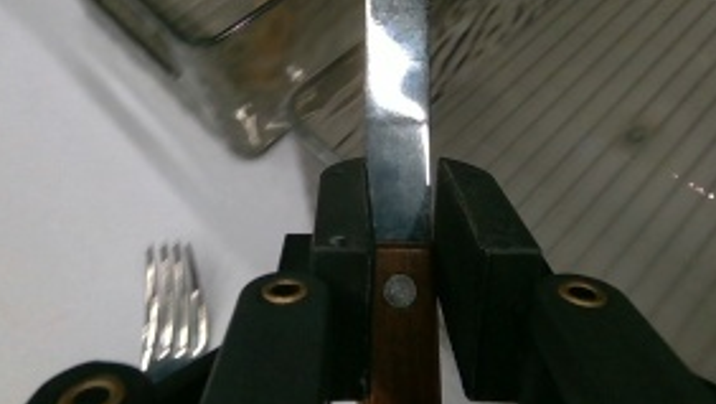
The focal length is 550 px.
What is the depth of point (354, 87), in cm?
19.0
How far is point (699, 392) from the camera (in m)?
0.052
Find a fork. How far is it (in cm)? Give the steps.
Position in the image: (176, 308)
Endpoints: (146, 310), (206, 313)
Span in pixels = √((206 − 146)² + (313 − 310)²) = 60 px
Actual span ≈ 2.4 cm
Depth = focal length × actual span ÷ span in pixels = 550 × 2.4 ÷ 60 = 22.0 cm
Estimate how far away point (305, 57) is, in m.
0.223
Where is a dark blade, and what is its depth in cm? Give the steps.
Position in the image: (394, 87)
Endpoints: (367, 50), (425, 49)
Span in pixels = √((425 − 367)² + (50 − 49)²) = 58 px
Actual span ≈ 1.1 cm
Depth = focal length × actual span ÷ span in pixels = 550 × 1.1 ÷ 58 = 10.4 cm
